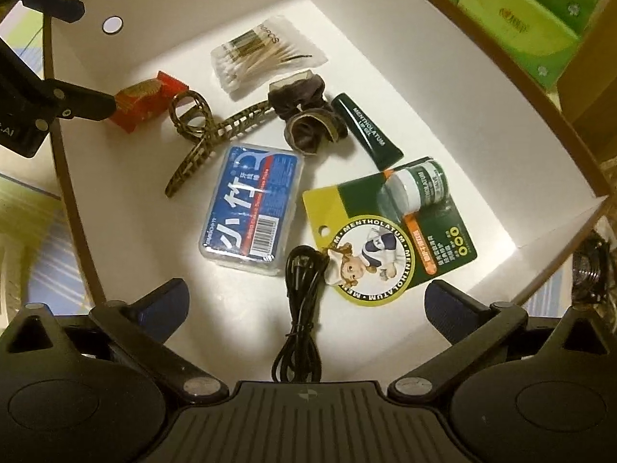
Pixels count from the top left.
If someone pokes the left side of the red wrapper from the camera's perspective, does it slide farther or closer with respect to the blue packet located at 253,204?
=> closer
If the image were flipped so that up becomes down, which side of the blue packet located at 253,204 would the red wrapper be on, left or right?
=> left
